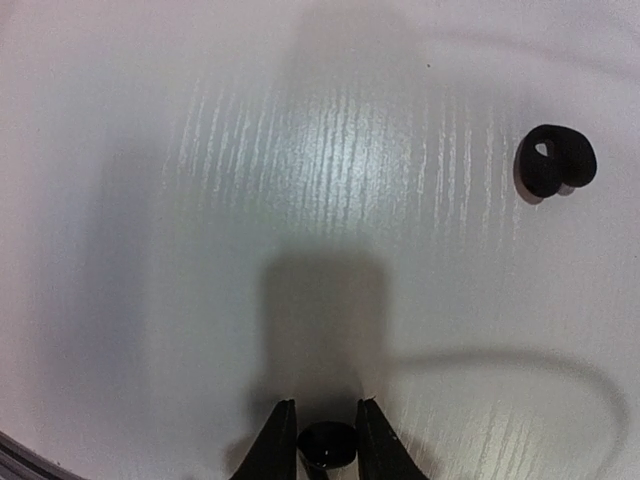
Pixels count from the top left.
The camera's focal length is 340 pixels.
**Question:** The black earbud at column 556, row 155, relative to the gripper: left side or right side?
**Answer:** Right

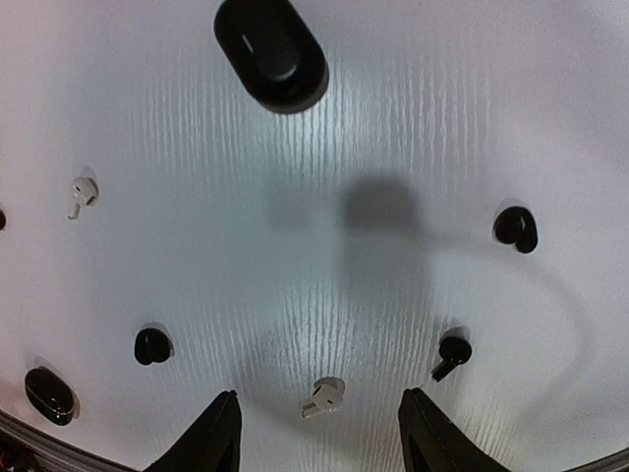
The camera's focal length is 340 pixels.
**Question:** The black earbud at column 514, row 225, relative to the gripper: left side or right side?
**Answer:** Right

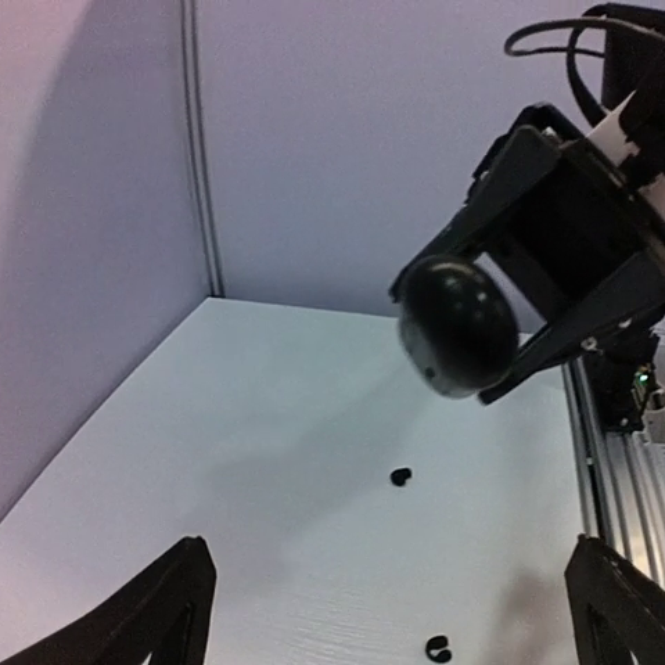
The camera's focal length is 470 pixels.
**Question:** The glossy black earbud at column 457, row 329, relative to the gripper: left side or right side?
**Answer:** Right

